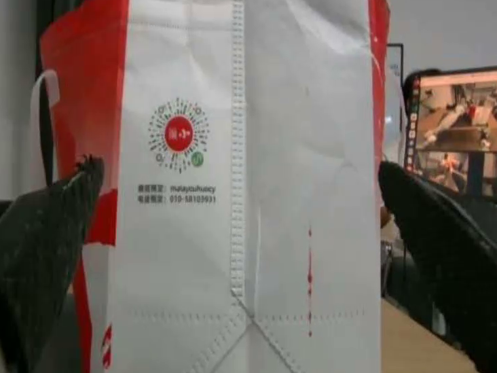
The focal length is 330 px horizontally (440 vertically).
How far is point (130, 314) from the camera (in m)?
0.24
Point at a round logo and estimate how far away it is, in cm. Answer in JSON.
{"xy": [179, 132], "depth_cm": 25.2}
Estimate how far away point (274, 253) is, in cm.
24.0
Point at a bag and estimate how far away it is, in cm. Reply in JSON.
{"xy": [229, 109], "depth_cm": 25.8}
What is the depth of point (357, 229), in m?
0.25
